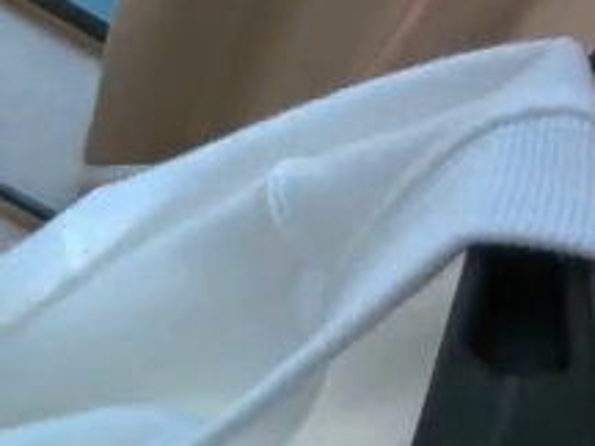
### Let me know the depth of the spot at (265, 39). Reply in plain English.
The distance from the camera to the spot at (265, 39) is 41 inches.

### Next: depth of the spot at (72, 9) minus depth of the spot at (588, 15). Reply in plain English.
The additional distance from the camera to the spot at (72, 9), beyond the spot at (588, 15), is 25 inches.

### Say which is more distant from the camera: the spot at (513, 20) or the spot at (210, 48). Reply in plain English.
Of the spot at (513, 20) and the spot at (210, 48), the more distant from the viewpoint is the spot at (210, 48).

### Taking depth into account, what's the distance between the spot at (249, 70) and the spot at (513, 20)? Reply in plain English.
A straight line from the spot at (249, 70) to the spot at (513, 20) would be 15 inches long.

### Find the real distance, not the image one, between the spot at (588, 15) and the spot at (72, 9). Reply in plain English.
The direct distance between the spot at (588, 15) and the spot at (72, 9) works out to 35 inches.

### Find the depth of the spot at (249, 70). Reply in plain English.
Looking through the camera, the spot at (249, 70) is about 43 inches away.

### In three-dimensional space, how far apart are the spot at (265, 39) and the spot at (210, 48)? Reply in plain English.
The spot at (210, 48) lies at a distance from the spot at (265, 39) of about 3 inches.

